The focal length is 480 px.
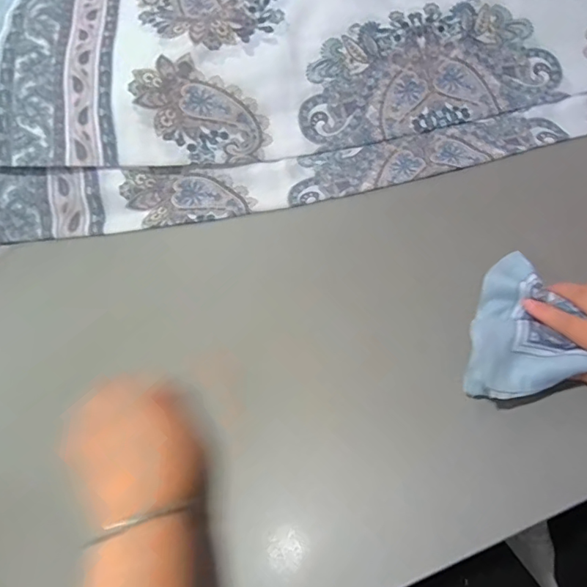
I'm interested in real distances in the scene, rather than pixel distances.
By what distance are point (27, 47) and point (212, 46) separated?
0.221 m

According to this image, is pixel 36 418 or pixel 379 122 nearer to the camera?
pixel 36 418

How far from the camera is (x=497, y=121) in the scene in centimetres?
53.3

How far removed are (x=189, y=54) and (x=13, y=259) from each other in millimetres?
299

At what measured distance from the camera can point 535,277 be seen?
0.407 m

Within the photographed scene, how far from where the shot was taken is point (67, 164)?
571 mm

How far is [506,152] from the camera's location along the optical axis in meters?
0.515

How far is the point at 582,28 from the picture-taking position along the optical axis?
54.1 centimetres

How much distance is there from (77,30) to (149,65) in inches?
5.02

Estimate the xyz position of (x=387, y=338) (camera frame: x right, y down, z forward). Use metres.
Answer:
(0.114, 0.052, 0.555)

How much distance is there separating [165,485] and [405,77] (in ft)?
1.628

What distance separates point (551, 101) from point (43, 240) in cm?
61.3

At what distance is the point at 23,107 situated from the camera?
58.2cm

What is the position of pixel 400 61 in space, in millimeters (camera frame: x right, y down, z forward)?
(133, -287, 553)

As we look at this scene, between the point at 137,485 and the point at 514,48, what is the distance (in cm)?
62.0

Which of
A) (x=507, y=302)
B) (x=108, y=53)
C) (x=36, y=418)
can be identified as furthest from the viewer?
(x=108, y=53)

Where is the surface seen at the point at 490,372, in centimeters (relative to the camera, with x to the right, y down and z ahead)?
(15.5, 6.1, 35.9)

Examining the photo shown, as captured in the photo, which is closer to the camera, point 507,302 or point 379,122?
point 507,302

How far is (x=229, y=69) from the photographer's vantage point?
1.861 feet

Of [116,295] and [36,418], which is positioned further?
[116,295]

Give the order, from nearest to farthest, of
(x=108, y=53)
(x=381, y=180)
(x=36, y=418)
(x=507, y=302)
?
1. (x=507, y=302)
2. (x=36, y=418)
3. (x=381, y=180)
4. (x=108, y=53)

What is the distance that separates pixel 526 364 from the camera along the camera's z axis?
0.364 metres

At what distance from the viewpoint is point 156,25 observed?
0.604 m
